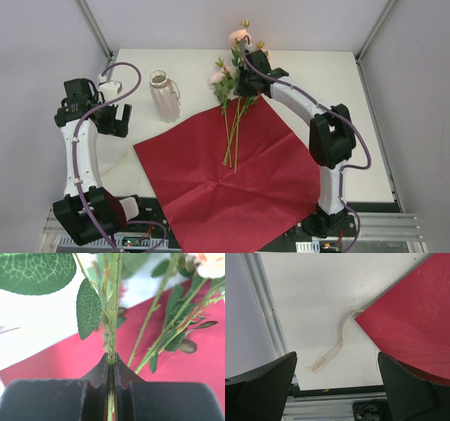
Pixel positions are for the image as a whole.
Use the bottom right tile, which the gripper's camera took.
- Lateral offset, tool tip to the cream ribbon at (331, 355) in centimeters? Number only. Positive means left.
= 1.6
- So how far away from us is the cream ribbon at (331, 355) in this picture in centimeters? Number only.
= 32.8
